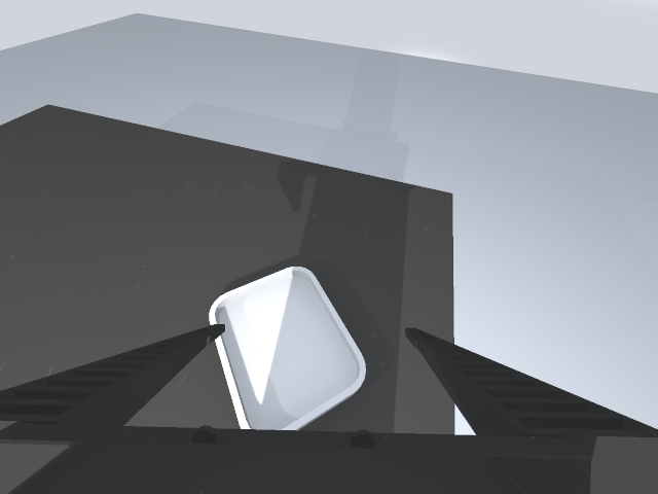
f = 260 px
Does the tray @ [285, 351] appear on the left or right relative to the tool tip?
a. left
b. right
a.
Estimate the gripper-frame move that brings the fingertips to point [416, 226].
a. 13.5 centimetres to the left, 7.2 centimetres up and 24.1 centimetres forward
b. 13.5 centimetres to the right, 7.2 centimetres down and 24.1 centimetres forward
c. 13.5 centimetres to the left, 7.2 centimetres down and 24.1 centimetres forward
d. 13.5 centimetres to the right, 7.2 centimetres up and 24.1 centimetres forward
d.
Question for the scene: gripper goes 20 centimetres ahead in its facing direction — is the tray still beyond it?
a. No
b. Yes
a.
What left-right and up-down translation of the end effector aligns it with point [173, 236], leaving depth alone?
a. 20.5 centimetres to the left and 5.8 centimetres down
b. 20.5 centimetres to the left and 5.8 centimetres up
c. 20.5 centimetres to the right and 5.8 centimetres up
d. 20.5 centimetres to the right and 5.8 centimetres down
b.
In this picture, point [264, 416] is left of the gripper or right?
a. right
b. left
b.
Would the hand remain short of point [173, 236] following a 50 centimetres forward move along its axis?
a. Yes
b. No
b.
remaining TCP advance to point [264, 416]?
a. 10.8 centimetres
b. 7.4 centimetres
b.
